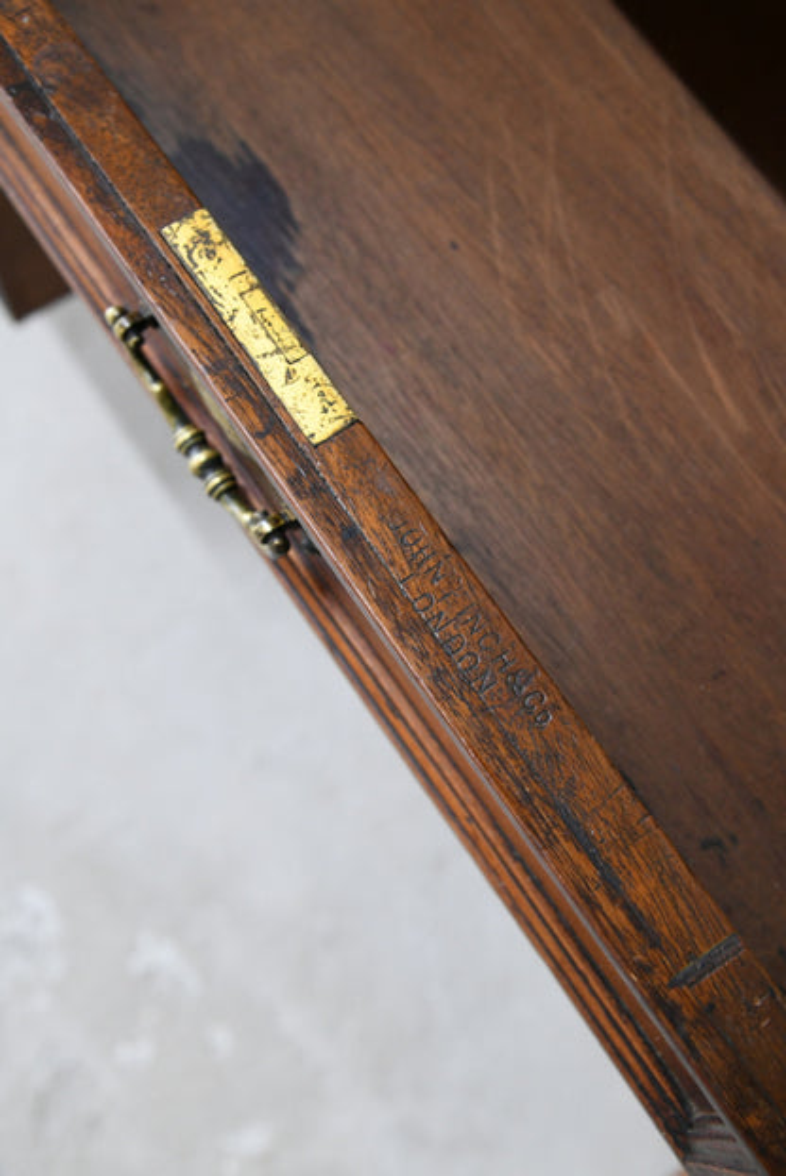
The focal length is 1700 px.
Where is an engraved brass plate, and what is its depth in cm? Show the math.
Location: (259, 327)
Edge pixels: (182, 219), (335, 435)
Size in pixels = sqrt((335 - 182)^2 + (435 - 219)^2) = 265 px
Real size: about 7.3 cm
Distance from the camera = focal length * real size / size in pixels = 1700 * 7.3 / 265 = 46.8 cm
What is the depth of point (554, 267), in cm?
61.0
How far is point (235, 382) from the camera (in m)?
0.468
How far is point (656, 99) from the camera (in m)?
0.628
